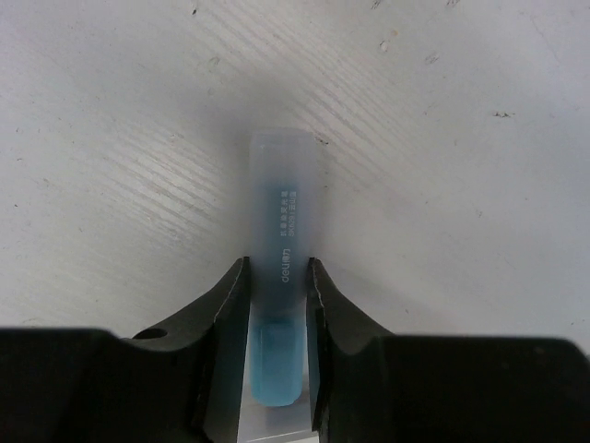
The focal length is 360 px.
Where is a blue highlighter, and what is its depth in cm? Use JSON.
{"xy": [283, 163], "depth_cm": 12.6}
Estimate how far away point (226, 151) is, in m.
0.133
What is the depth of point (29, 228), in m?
0.136
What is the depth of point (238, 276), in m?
0.119
